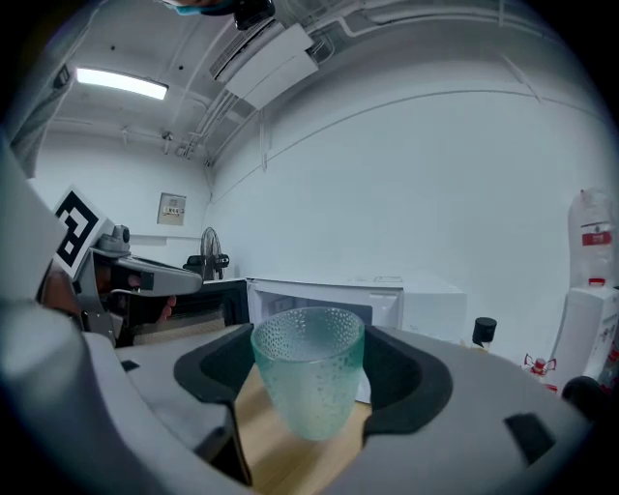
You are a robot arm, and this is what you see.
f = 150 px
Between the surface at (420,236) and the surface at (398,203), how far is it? 21.2 centimeters
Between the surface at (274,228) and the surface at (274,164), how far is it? 66.6 centimeters
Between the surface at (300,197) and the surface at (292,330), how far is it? 111.6 centimeters
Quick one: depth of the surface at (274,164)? 131.7 centimeters
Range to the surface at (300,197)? 111.0 centimeters
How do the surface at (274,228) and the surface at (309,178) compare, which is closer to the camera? the surface at (309,178)
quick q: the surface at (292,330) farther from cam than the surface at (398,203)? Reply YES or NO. NO
